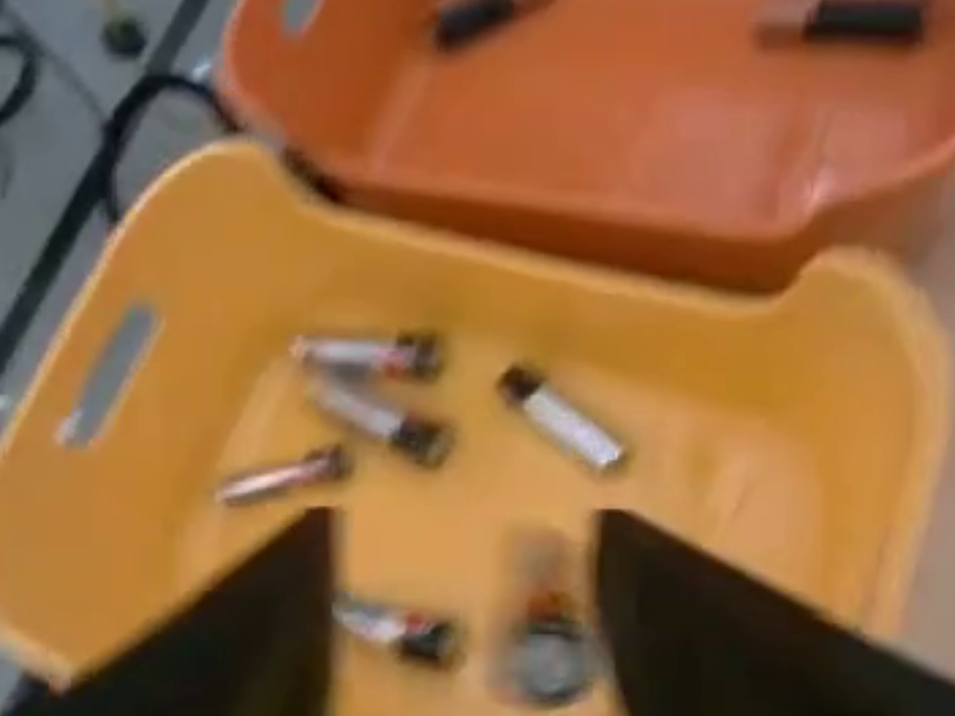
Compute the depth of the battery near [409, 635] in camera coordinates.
243 millimeters
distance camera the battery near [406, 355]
271 millimeters
